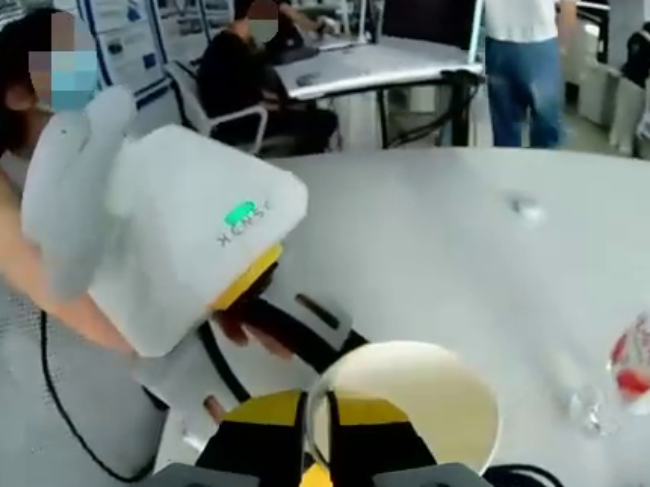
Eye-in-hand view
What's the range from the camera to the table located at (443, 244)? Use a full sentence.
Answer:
The distance from the camera to the table located at (443, 244) is 12.5 inches.
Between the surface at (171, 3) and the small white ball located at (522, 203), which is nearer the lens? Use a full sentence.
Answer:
Comparing how far the small white ball located at (522, 203) and the surface at (171, 3) are from the camera, the nearer is the small white ball located at (522, 203).
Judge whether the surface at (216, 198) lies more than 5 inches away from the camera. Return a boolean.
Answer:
False
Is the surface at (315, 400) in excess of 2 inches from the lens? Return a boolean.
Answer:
True
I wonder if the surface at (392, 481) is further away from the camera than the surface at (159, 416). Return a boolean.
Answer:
False
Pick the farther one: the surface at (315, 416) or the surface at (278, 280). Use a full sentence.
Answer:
Given the surface at (315, 416) and the surface at (278, 280), the farther one from the lens is the surface at (278, 280).
